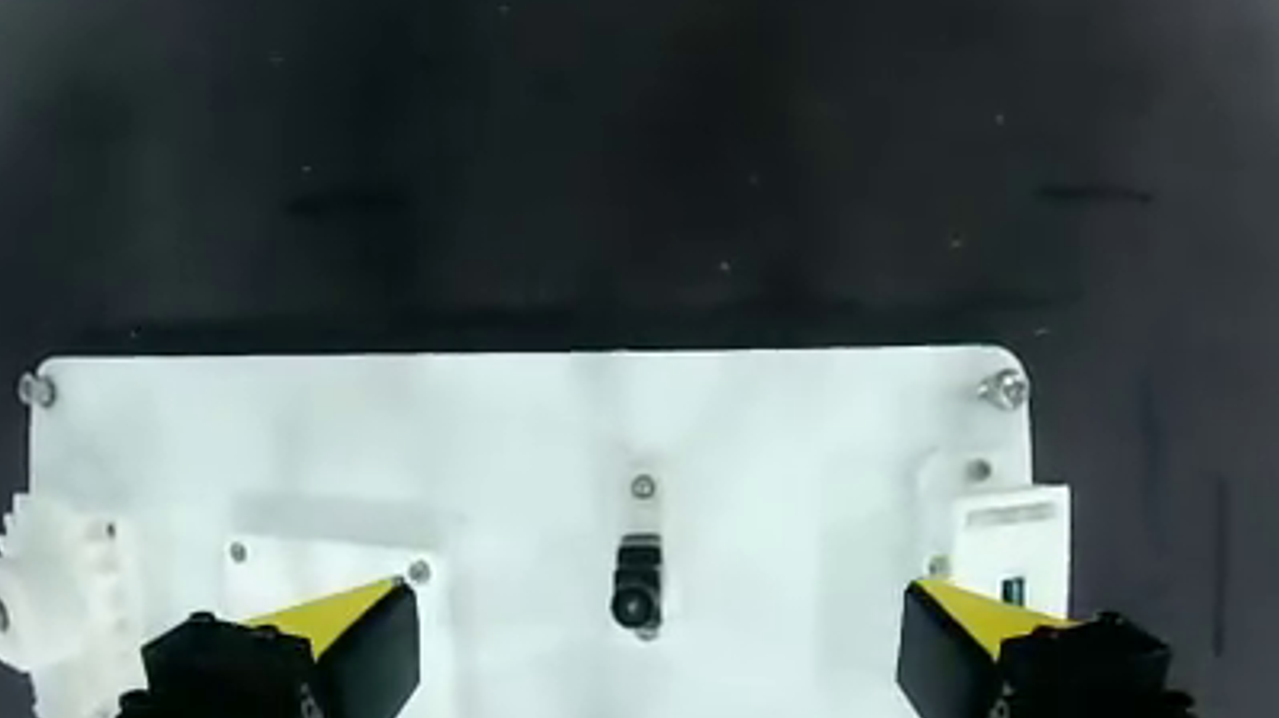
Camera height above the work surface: 15 centimeters.
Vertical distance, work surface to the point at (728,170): 0 centimeters.
